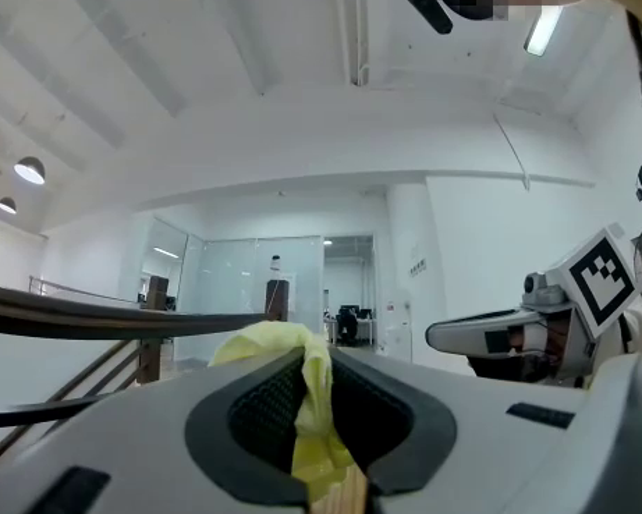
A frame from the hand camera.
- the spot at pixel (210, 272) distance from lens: 4.11 m.
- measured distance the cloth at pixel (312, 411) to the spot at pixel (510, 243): 2.09 m.
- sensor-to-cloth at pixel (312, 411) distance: 0.09 m.
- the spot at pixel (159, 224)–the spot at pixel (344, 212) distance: 3.46 m.
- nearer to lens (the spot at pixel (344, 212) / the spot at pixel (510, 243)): The spot at pixel (510, 243).
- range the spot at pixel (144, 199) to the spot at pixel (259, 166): 1.66 m.
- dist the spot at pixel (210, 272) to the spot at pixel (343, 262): 4.16 m.
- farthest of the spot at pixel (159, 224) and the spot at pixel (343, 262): The spot at pixel (343, 262).
